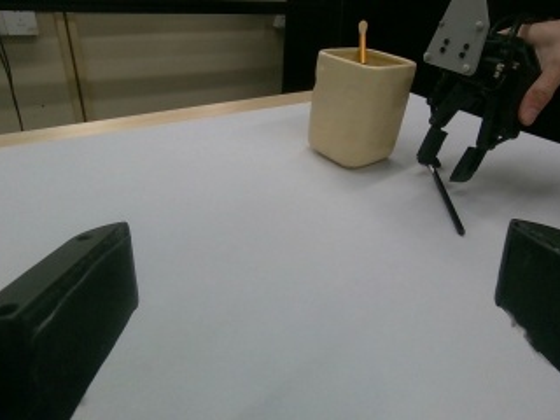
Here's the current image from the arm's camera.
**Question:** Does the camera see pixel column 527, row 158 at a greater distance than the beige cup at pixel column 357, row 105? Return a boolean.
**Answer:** True

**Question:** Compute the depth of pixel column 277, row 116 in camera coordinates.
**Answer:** 53.9cm

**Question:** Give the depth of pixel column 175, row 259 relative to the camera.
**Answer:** 27.2cm

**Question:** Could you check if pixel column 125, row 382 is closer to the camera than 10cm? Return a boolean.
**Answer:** False

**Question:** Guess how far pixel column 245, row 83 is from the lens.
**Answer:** 182.1cm

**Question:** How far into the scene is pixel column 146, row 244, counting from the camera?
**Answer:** 28.2cm

